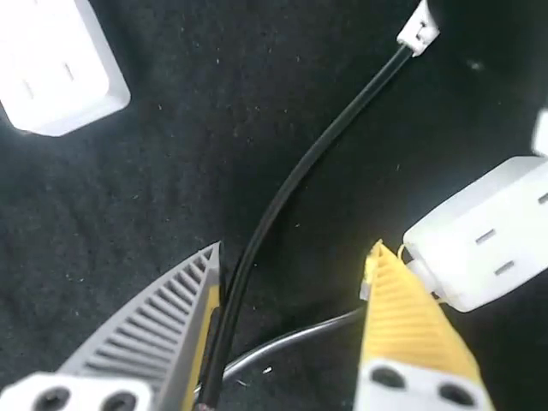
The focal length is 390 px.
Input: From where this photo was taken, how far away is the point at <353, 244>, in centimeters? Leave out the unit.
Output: 13.8
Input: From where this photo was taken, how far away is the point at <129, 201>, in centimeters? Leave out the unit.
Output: 13.6
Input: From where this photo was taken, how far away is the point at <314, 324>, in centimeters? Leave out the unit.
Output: 14.1
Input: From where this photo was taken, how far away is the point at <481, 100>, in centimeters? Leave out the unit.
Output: 13.2
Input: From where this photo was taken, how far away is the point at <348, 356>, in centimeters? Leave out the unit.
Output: 14.3
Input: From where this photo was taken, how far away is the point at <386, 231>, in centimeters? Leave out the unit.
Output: 13.8
